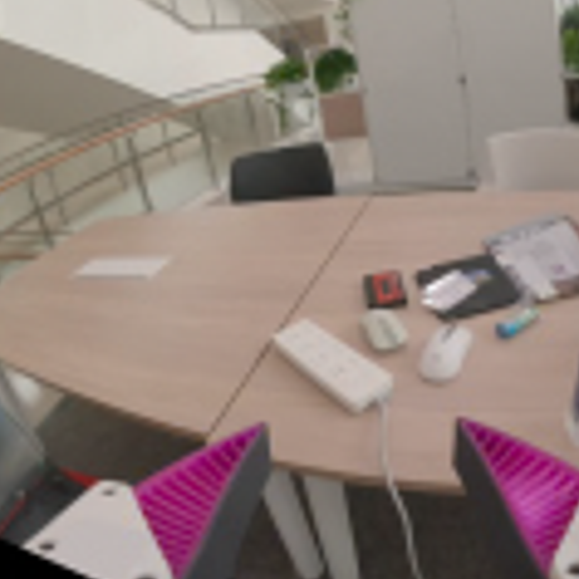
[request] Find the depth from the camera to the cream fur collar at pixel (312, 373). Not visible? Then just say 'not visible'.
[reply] not visible
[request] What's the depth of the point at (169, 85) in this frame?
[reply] It's roughly 3.64 m from the lens.
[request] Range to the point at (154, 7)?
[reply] About 3.37 m from the camera.
